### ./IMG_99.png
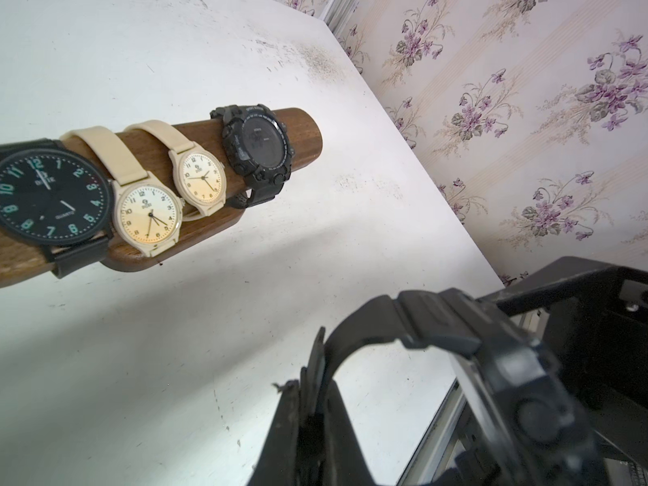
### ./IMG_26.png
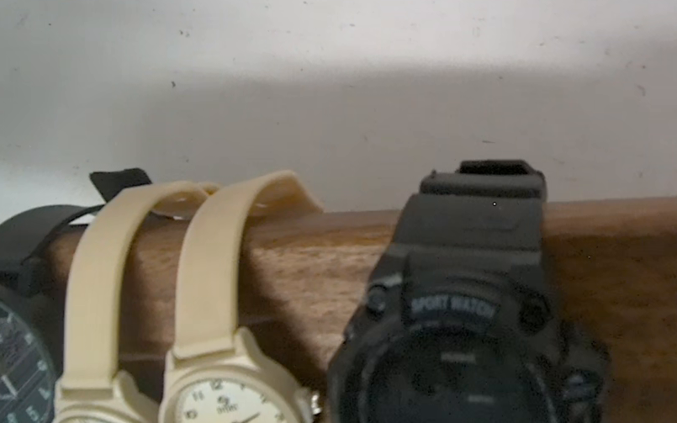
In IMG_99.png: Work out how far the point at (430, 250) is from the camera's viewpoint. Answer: 455 millimeters
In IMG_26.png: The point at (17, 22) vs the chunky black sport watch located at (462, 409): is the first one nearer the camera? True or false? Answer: false
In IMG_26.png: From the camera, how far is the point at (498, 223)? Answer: 111 millimeters
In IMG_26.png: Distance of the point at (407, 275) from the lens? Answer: 108 millimeters
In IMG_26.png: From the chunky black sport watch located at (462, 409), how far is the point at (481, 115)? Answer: 121 millimeters
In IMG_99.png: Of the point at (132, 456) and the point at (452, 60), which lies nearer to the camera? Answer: the point at (132, 456)
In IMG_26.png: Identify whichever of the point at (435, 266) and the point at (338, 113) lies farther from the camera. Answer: the point at (338, 113)
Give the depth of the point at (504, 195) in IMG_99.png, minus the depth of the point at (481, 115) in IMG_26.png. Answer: 383 millimeters
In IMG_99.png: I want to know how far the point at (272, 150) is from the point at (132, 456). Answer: 196 millimeters
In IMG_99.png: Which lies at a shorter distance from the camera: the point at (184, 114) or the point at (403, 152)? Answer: the point at (184, 114)
